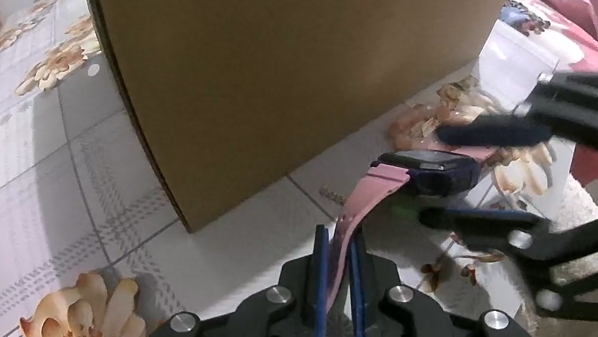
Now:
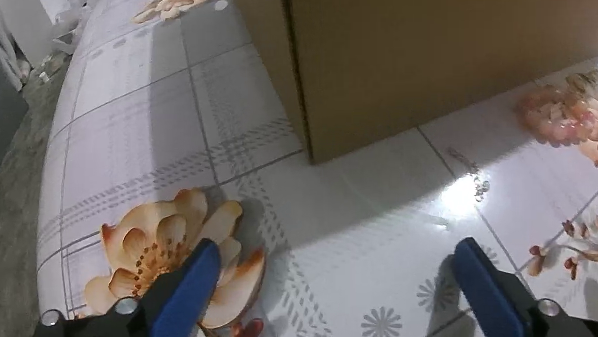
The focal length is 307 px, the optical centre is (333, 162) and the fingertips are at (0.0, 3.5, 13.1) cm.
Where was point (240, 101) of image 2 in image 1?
[118, 175]
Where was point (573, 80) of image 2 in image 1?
[446, 91]
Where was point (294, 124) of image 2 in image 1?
[167, 195]
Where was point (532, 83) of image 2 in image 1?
[403, 105]
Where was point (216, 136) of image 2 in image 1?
[101, 215]
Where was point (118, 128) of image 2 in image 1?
[13, 215]
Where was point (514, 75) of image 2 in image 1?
[383, 102]
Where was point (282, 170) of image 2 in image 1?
[166, 241]
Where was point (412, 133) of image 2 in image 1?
[282, 183]
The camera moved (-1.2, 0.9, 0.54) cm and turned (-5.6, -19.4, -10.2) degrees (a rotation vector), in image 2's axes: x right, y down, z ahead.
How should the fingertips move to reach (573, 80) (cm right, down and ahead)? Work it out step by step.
Same point in image 1: (446, 91)
Lens distortion: too large to triangulate
Depth by eye ≈ 17.0 cm
Right of the camera ≈ 17.8 cm
Down from the camera ≈ -6.1 cm
Offset = (right, down, depth) - fingertips = (17.8, -6.1, 17.0) - (0.0, 3.5, 13.1) = (17.8, -9.6, 3.9) cm
Between the fingers? no
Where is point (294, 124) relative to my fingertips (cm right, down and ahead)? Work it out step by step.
Same point in image 1: (167, 195)
Lens distortion: noticeable, but triangulation still works here
Without the rotation = (167, 195) rotated by (5.6, 19.4, 10.2) degrees = (284, 145)
Shift in y = 145 - 124 = 21 px
Pixels from centre = 145 - 162 = -17 px
Depth = (focal length · move down - pixels from centre · move ahead) / shift = (307 · 0.9 - (-17) · 0.54) / 21 = (276.3 - (-9.18)) / 21 = 285.48 / 21 = 13.6 cm
Right of the camera = (x - centre x) · depth / focal length = (294 - 333) · 13.6 / 307 = -1.7 cm
Down from the camera = (y - centre y) · depth / focal length = (124 - 162) · 13.6 / 307 = -1.7 cm
Offset = (right, down, depth) - fingertips = (-1.7, -1.7, 13.6) - (0.0, 3.5, 13.1) = (-1.7, -5.2, 0.5) cm
Between the fingers? no
